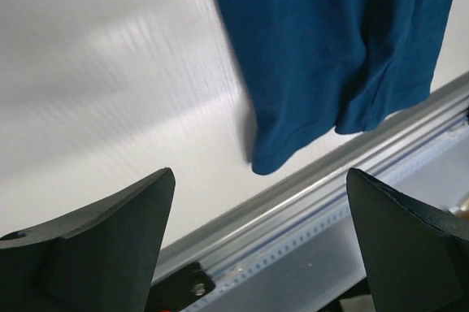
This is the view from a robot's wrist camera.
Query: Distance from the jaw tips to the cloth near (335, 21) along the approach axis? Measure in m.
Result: 0.101 meters
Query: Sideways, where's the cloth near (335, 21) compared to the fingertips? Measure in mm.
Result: right by 47 millimeters
